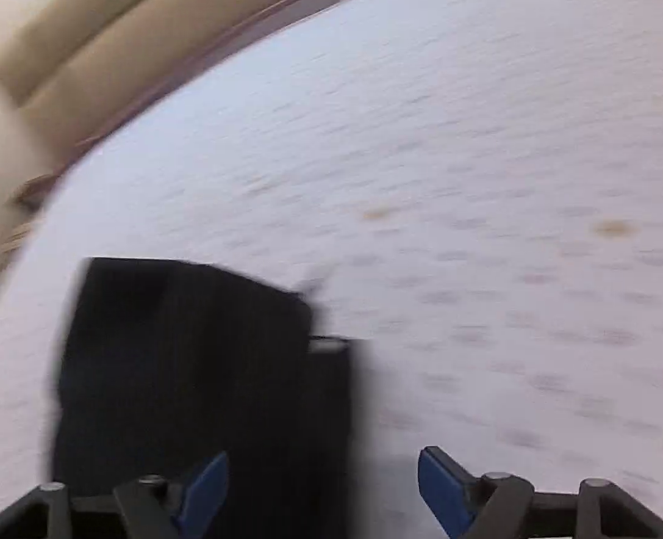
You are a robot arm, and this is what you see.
depth at the bed located at <565, 194>	356mm
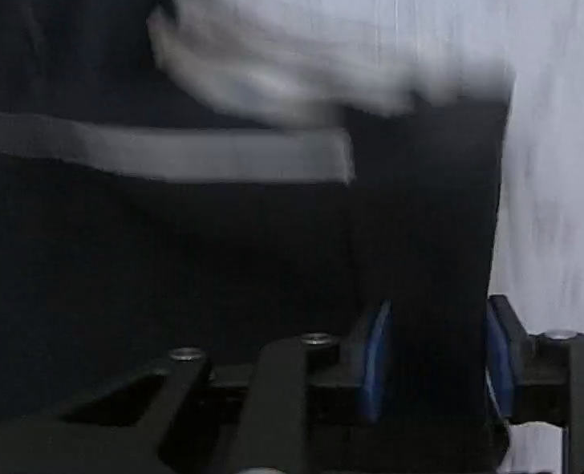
depth at pixel <358, 50>	304mm
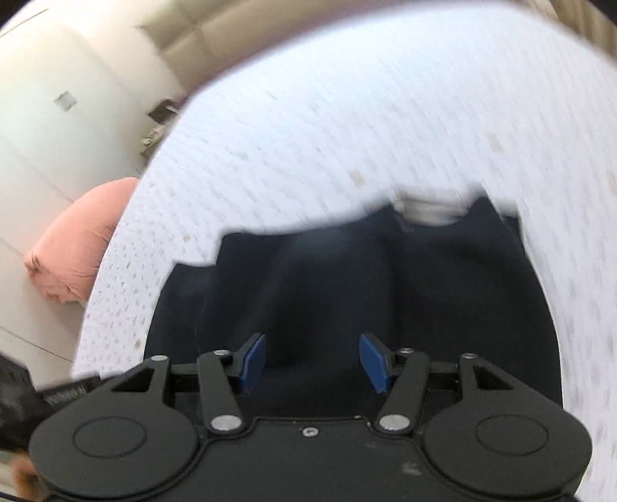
depth at pixel <125, 309>	553mm
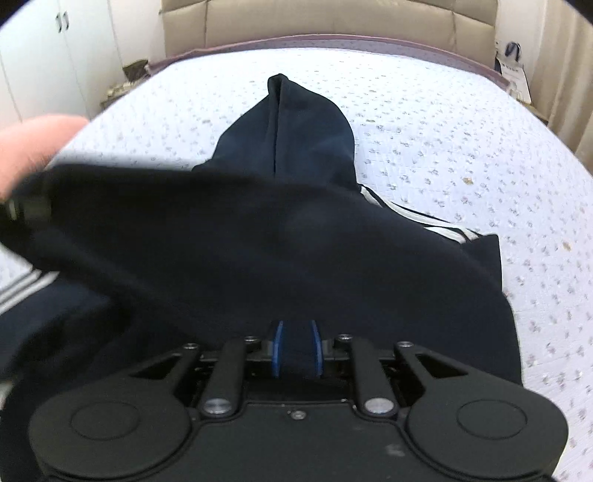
depth at the white dotted cover located at <444, 129>	484mm
